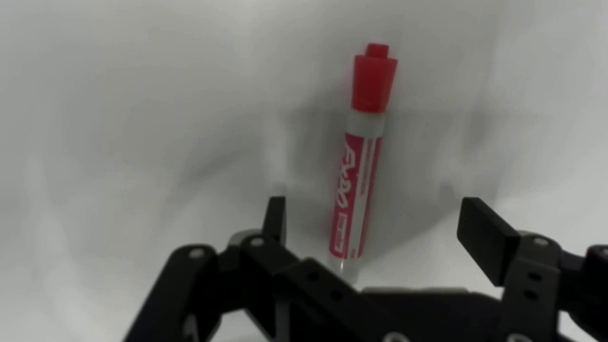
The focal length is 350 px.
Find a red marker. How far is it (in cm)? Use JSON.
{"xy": [374, 65], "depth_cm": 13.2}
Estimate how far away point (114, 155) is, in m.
0.156
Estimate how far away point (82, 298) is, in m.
0.183
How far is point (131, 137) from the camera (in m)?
0.154
